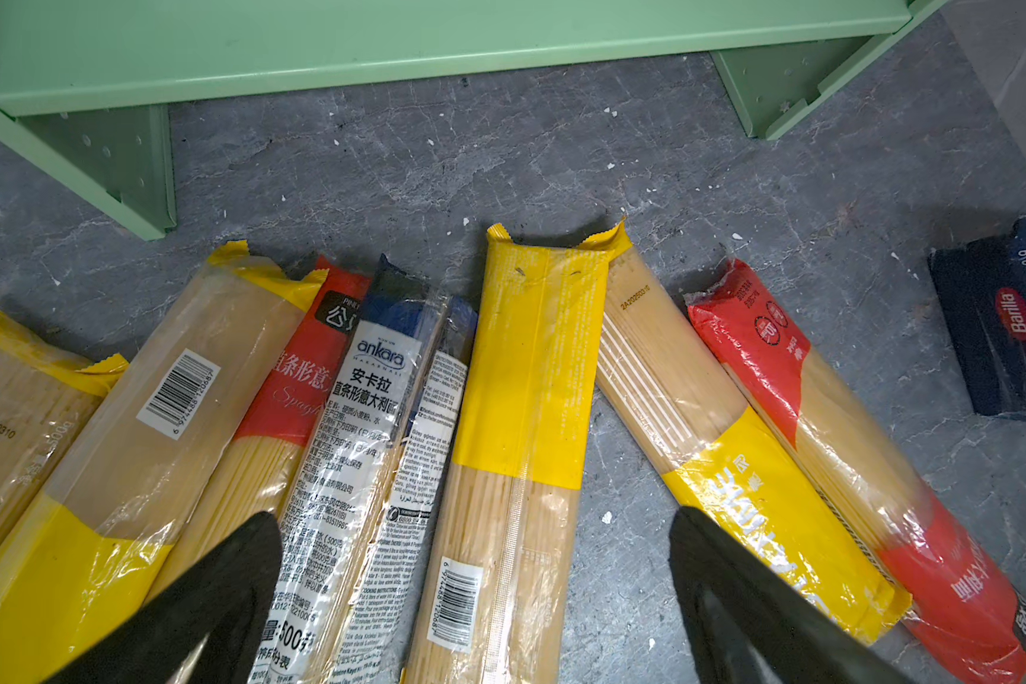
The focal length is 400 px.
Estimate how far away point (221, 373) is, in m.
0.212
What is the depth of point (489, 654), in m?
0.210
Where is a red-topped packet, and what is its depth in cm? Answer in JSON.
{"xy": [913, 529], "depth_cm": 25.5}
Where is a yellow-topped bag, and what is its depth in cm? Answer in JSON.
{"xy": [68, 576], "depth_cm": 18.5}
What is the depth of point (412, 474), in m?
0.225
